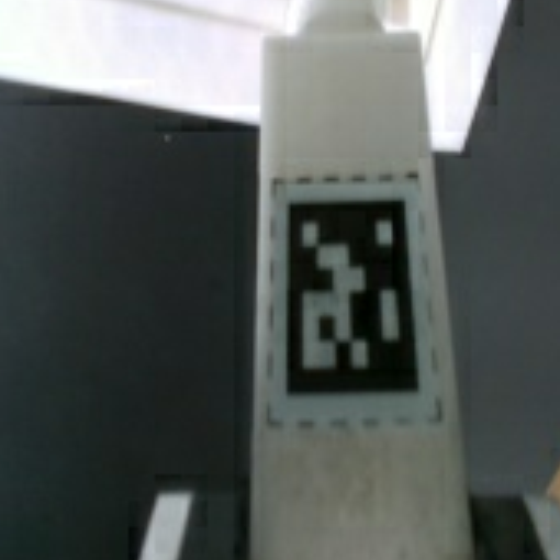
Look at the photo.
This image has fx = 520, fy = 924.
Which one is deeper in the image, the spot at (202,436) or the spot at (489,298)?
the spot at (202,436)
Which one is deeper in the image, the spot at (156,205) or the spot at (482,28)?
the spot at (156,205)
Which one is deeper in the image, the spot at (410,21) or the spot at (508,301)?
the spot at (508,301)
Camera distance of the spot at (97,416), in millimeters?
287 millimetres
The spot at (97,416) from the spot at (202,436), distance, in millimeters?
55 millimetres
